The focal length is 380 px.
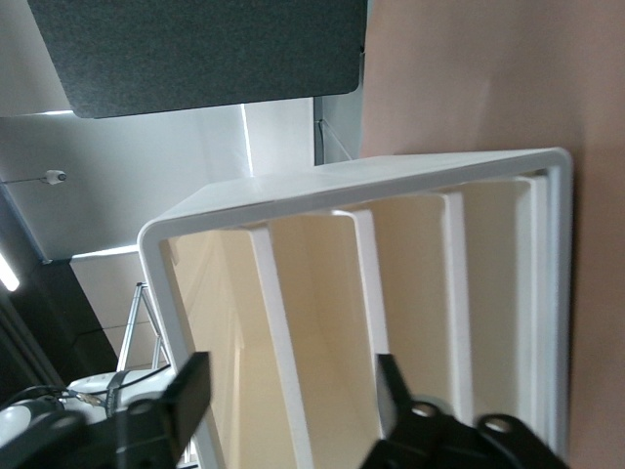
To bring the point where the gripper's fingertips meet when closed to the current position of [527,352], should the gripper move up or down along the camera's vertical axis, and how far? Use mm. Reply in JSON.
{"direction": "down", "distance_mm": 32}

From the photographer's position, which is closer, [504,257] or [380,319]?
[380,319]

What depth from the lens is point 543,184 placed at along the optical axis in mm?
267

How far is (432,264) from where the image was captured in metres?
0.301

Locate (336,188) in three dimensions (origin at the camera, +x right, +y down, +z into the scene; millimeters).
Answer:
(13, -31, 235)

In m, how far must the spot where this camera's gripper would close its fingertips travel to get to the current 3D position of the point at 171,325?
0.104

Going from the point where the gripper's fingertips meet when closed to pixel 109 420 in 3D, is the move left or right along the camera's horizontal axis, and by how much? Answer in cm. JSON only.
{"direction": "left", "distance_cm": 5.2}

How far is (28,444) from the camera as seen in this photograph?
0.310ft

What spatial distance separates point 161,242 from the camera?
22.3 centimetres

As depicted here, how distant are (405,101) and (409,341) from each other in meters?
0.338

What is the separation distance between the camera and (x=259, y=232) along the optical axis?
23.2cm

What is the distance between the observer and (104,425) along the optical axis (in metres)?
0.111

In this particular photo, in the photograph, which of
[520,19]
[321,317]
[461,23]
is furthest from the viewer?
[321,317]

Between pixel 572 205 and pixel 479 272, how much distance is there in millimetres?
93

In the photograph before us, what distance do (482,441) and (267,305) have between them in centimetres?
16.3

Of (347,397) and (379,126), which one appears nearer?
(347,397)

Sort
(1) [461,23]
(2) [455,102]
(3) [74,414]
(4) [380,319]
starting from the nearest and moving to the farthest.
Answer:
(3) [74,414] < (4) [380,319] < (1) [461,23] < (2) [455,102]

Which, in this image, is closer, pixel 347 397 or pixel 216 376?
pixel 216 376

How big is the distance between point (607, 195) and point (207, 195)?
0.994ft

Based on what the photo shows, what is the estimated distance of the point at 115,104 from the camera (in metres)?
2.441

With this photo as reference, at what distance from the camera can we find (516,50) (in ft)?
1.008

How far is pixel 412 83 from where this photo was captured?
49.0 cm

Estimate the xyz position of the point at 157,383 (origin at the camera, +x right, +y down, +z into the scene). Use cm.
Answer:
(-26.7, 24.5, 63.5)

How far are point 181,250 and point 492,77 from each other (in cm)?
30.7

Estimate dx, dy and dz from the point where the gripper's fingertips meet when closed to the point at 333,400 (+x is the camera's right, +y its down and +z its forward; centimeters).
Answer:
(3.2, 13.0, 28.4)

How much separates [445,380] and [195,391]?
0.246 meters

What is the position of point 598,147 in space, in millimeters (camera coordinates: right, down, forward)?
(188, -61, 250)
